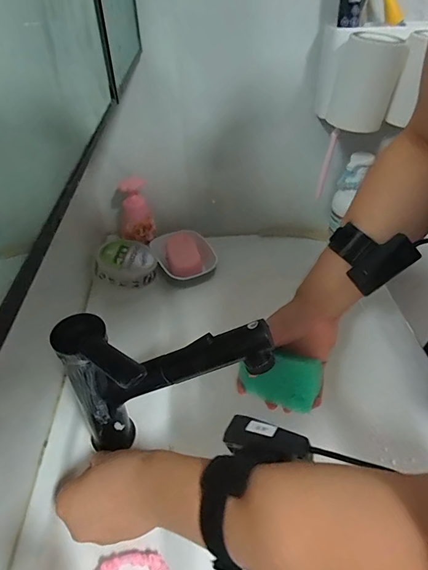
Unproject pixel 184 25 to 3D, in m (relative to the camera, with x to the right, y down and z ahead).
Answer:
(-0.044, -0.389, 0.586)

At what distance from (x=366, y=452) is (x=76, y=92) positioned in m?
0.84

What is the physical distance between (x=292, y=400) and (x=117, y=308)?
0.30 m

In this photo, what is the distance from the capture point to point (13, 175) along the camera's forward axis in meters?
0.77

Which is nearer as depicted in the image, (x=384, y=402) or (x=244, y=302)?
(x=384, y=402)

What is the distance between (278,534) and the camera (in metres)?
0.23

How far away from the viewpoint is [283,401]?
45.5 cm

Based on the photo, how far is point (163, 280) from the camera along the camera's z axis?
0.62 metres

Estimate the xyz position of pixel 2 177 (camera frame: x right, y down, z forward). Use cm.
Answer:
(-40.8, -20.8, 75.3)

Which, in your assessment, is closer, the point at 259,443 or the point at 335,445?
the point at 259,443

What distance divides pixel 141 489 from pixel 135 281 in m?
0.34

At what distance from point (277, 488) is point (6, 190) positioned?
0.76m

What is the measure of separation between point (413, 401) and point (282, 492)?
322mm

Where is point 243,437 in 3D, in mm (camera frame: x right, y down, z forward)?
(24, 125, 321)

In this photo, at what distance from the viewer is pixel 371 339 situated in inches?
21.29

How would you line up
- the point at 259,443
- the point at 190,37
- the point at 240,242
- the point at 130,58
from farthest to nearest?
1. the point at 240,242
2. the point at 190,37
3. the point at 130,58
4. the point at 259,443

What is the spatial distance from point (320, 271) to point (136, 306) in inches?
11.56

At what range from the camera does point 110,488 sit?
0.33 m

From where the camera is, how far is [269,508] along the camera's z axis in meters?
0.24

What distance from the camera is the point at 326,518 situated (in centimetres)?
22.0

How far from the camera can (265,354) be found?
13.73 inches

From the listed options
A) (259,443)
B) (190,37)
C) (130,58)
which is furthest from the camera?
(190,37)
